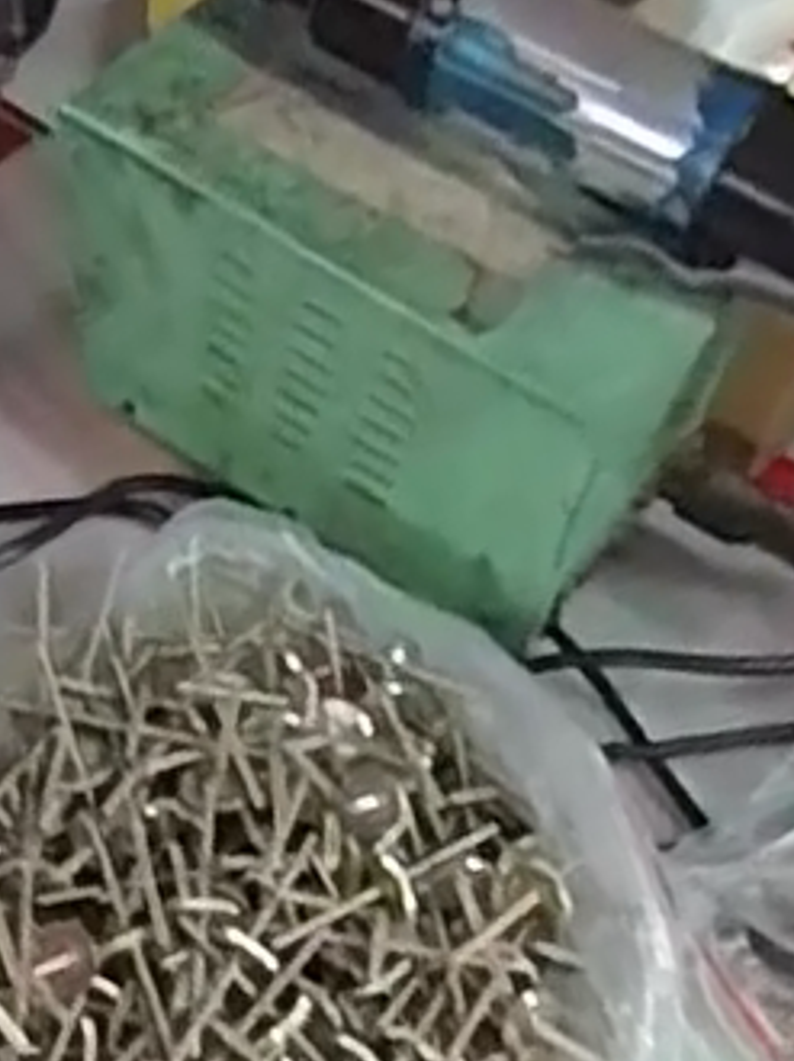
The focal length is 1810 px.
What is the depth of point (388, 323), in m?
0.424
